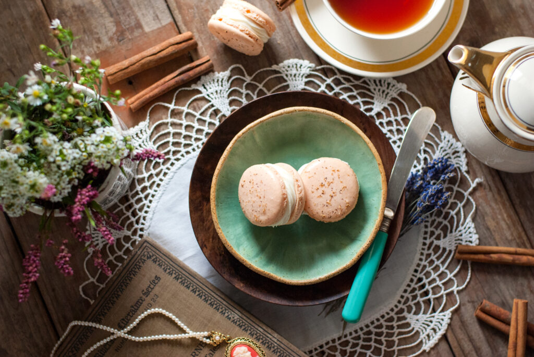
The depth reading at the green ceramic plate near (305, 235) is 443 millimeters.
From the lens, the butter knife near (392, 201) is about 438 millimeters away.
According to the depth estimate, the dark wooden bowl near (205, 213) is 438 millimeters from the camera.
